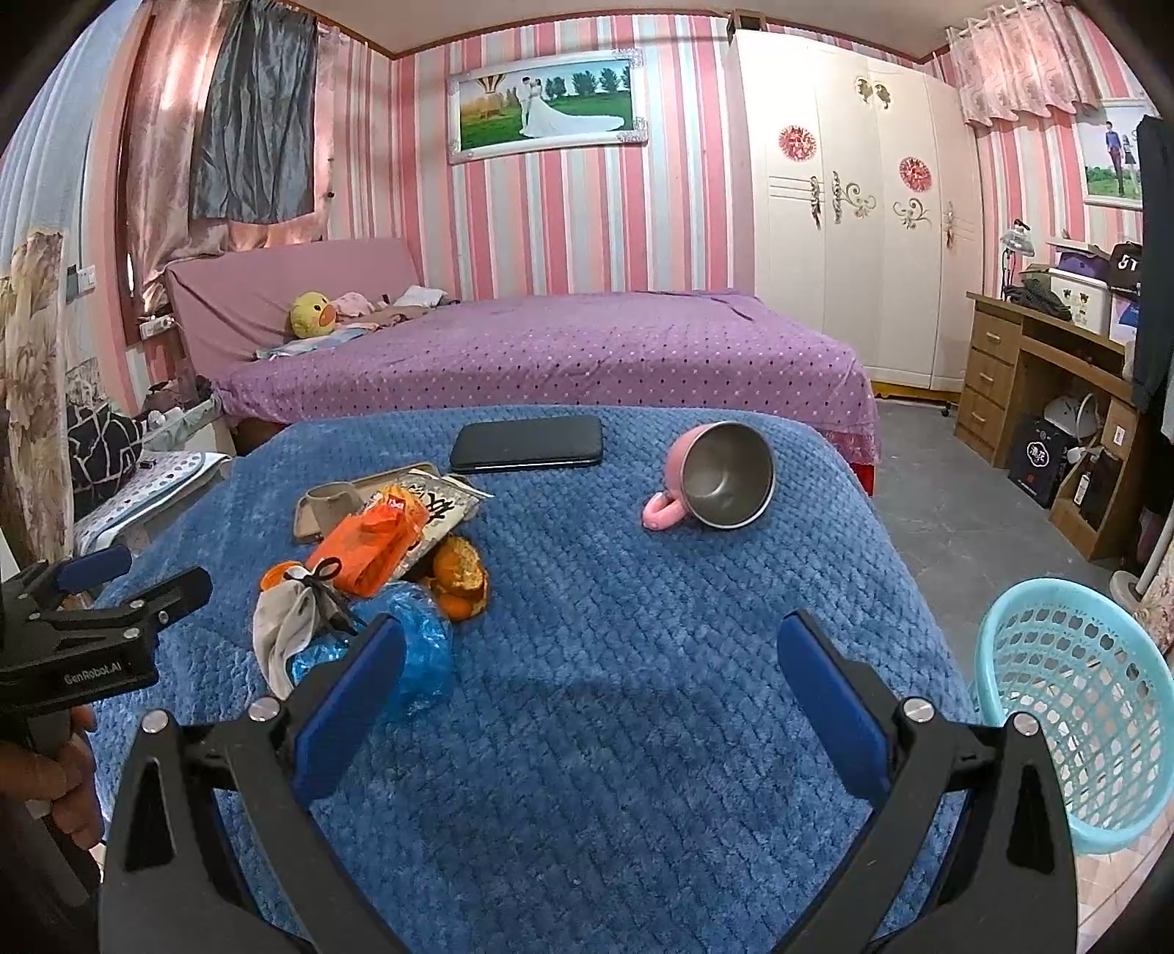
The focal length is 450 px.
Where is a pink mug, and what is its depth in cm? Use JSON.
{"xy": [719, 468], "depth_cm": 35.1}
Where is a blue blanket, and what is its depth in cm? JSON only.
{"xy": [621, 776], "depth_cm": 16.9}
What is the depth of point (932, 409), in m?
2.048
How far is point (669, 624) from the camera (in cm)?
25.3
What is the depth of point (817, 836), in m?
0.128
